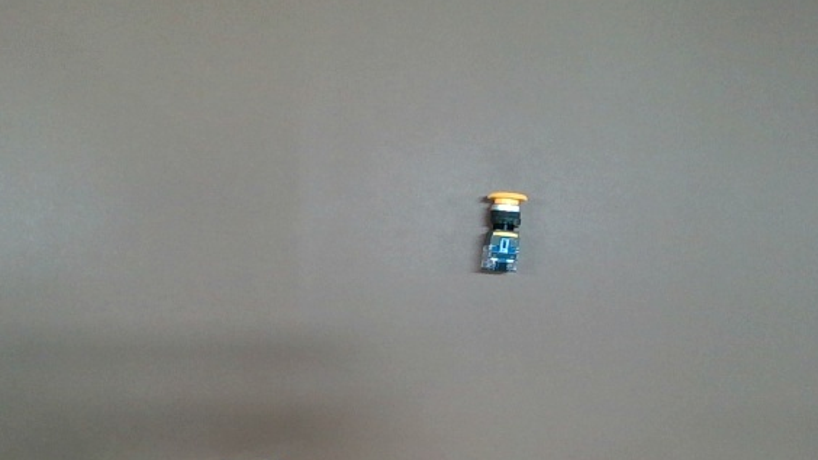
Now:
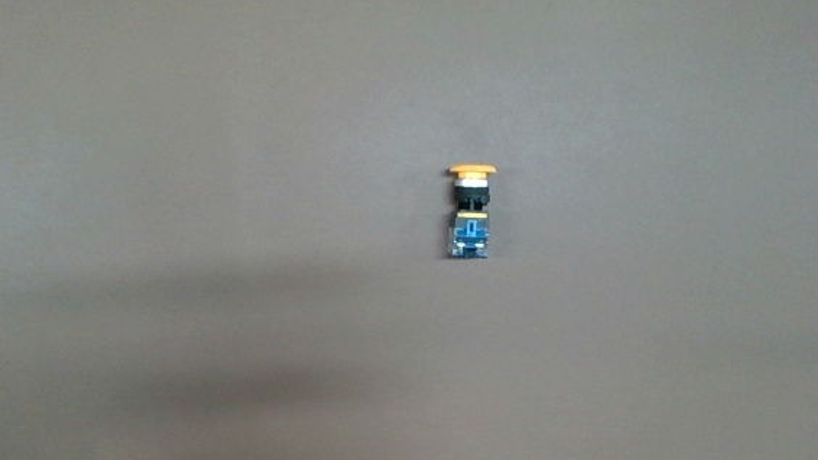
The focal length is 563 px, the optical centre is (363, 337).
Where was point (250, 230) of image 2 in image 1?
[311, 236]
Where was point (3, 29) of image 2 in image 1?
[122, 56]
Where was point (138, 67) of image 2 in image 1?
[230, 94]
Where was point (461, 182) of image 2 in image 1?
[497, 206]
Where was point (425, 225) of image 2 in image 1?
[463, 242]
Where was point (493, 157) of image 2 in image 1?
[524, 188]
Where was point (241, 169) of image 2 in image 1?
[309, 183]
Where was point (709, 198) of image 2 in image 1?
[705, 235]
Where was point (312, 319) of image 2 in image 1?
[358, 318]
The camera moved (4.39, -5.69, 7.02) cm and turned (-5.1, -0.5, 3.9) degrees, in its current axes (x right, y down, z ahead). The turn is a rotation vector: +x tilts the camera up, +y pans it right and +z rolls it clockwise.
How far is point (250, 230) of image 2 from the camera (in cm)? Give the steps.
In image 1: (311, 236)
Lens distortion: small
Corrected for the turn = (311, 236) rotated by (5.1, 0.5, -3.9) degrees = (306, 187)
Disparity in x = 306 − 250 = 56 px
Pixels from centre = 306 − 363 = -57 px
Depth = (focal length × move right − pixels from centre × move ahead) ÷ disparity = (563 × 4.39 − (-57) × 7.02) ÷ 56 = (2471.57 − (-400.14)) ÷ 56 = 2871.71 ÷ 56 = 51.3 cm
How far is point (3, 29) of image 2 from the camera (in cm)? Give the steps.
In image 1: (122, 56)
Lens distortion: small
Corrected for the turn = (122, 56) rotated by (5.1, 0.5, -3.9) degrees = (95, 10)
Disparity in x = 95 − 3 = 92 px
Pixels from centre = 95 − 363 = -268 px
Depth = (focal length × move right − pixels from centre × move ahead) ÷ disparity = (563 × 4.39 − (-268) × 7.02) ÷ 92 = (2471.57 − (-1881.36)) ÷ 92 = 4352.93 ÷ 92 = 47.3 cm
